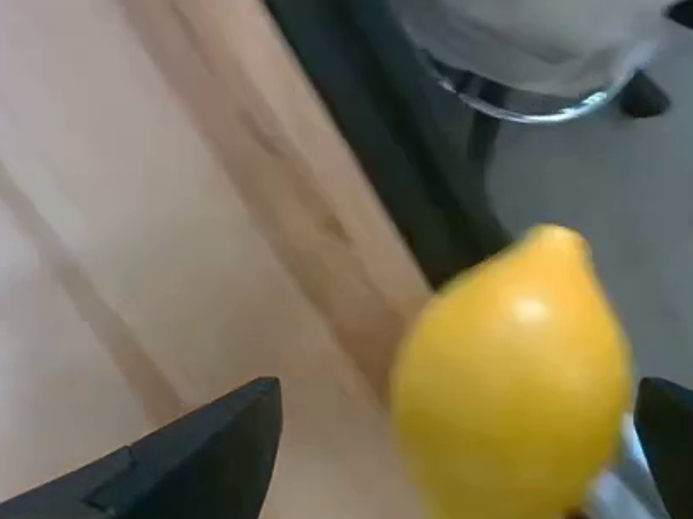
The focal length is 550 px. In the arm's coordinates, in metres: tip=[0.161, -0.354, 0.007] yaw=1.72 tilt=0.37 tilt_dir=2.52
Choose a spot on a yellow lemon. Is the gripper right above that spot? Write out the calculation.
Yellow lemon: pixel (509, 390)
Where the gripper would land: (469, 402)
Offset right in the picture ≈ 0.000 m
Offset up in the picture ≈ 0.006 m
Picture right, in the arm's axes = (cos(yaw), sin(yaw)) = (cos(1.72), sin(1.72)) = (-0.149, 0.989)
Picture up, in the arm's axes = (-sin(yaw), cos(yaw)) = (-0.989, -0.149)
Move = offset right · picture right + offset up · picture up = 0.000 · (-0.149, 0.989) + 0.006 · (-0.989, -0.149) = (-0.006, -0.001) m
Goal = tip + move = (0.161, -0.354) + (-0.006, -0.001) = (0.155, -0.355) m
Distance to move = √((-0.006)² + (-0.001)²) = 0.006 m
Lined up (within 0.02 m)? 0.006 < 0.02, so yes
